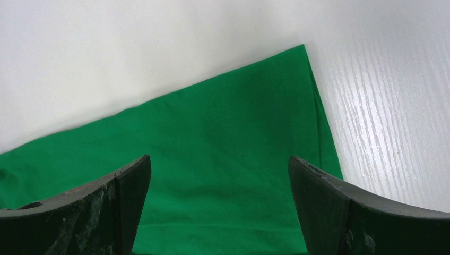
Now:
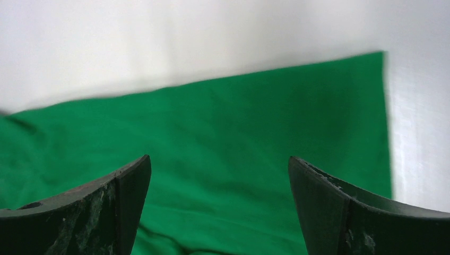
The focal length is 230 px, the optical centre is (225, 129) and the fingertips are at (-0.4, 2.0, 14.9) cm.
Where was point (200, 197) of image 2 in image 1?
[175, 207]
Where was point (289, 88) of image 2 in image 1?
[234, 90]
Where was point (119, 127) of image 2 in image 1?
[88, 155]
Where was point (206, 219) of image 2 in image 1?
[185, 228]
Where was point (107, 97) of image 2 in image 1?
[73, 128]
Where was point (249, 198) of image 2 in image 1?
[219, 198]
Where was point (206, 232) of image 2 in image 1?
[187, 242]
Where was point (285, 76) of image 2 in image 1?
[228, 80]
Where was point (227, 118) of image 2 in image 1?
[186, 127]
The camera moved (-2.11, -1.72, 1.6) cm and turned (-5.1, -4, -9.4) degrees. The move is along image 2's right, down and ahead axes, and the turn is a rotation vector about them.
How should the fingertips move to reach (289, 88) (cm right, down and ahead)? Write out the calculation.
In image 1: (234, 90)
Lens distortion: small
Without the rotation = (234, 90) rotated by (5.1, 4, 9.4) degrees = (259, 72)
Shift in x = 259 − 289 = -30 px
Pixels from centre = 259 − 225 = 34 px
Depth = (focal length × move right − pixels from centre × move ahead) / shift = (230 × (-2.11) − 34 × 1.6) / (-30) = (-485.3 − 54.4) / (-30) = -539.7 / (-30) = 18.0 cm
Right of the camera = (x − centre x) × depth / focal length = (289 − 225) × 18.0 / 230 = 5.0 cm
Down from the camera = (y − centre y) × depth / focal length = (88 − 129) × 18.0 / 230 = -3.2 cm
From the fingertips = (right, down, depth) − fingertips = (5.0, -3.2, 18.0) − (-0.4, 2.0, 14.9) = (5.4, -5.2, 3.1) cm
Between the fingers? no
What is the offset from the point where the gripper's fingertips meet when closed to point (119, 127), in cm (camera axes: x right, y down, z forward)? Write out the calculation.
In image 1: (88, 155)
Lens distortion: small, but the point shifts too little to triangulate reliably
Depth ≈ 26.8 cm
Right of the camera = (x − centre x) × depth / focal length = (119 − 225) × 26.8 / 230 = -12.4 cm
Down from the camera = (y − centre y) × depth / focal length = (127 − 129) × 26.8 / 230 = -0.2 cm
From the fingertips = (right, down, depth) − fingertips = (-12.4, -0.2, 26.8) − (-0.4, 2.0, 14.9) = (-12.0, -2.2, 11.9) cm
Between the fingers? no
